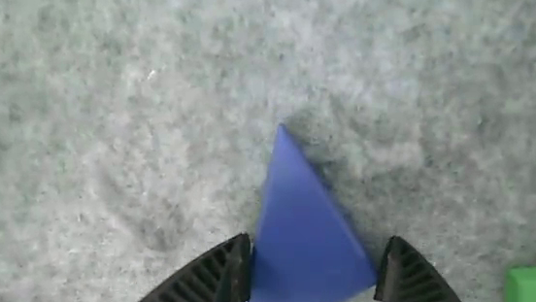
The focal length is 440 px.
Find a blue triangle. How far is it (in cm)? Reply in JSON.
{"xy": [297, 223], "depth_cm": 11.2}
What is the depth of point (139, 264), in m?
0.122
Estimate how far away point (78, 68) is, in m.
0.112
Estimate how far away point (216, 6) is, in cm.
10.6
